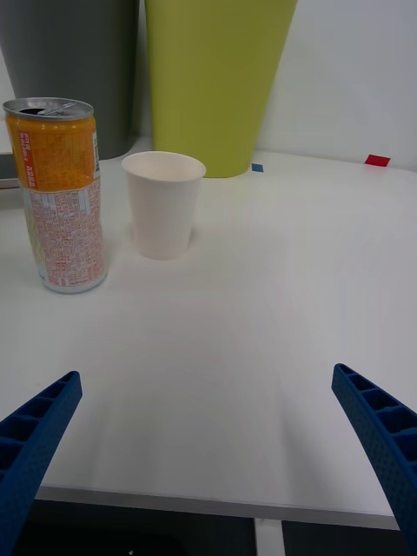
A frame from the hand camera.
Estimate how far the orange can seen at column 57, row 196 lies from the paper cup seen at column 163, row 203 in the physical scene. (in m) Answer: Somewhere around 0.09m.
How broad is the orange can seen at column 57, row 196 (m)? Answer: 0.05m, roughly.
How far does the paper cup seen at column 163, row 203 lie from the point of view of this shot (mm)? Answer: Roughly 279mm from the viewpoint.
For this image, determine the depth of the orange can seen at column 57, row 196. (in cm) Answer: 22cm from the camera.
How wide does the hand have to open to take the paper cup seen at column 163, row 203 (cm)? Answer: Something like 6cm.
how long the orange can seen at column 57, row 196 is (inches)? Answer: close to 5in
